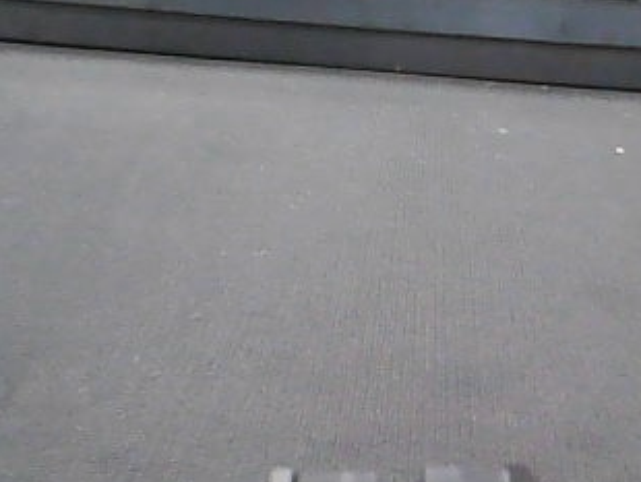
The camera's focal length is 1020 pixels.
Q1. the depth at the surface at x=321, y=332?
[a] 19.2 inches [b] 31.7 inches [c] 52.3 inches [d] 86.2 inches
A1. a

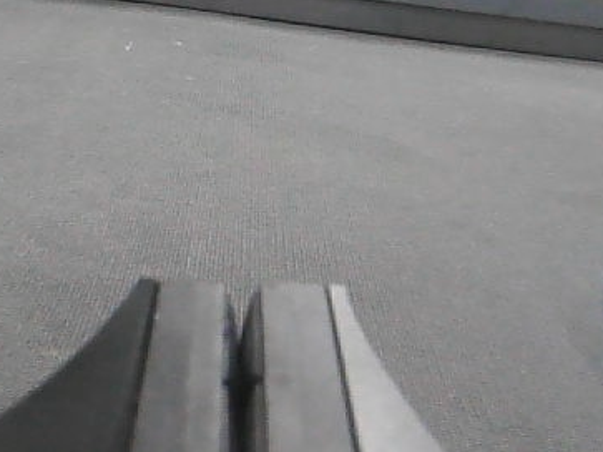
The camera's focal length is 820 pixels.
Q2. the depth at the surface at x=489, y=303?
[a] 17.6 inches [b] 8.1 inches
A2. a

